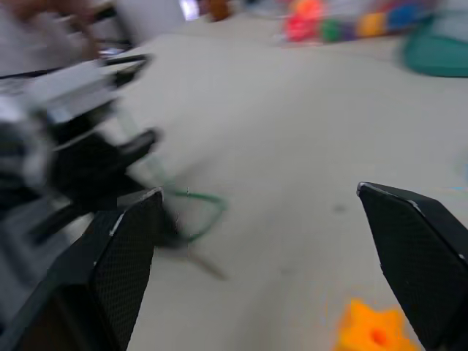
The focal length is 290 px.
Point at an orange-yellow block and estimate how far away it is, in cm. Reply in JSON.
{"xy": [373, 23], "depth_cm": 39.2}
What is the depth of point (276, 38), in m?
0.504
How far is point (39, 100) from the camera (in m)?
0.150
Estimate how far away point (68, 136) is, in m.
0.180
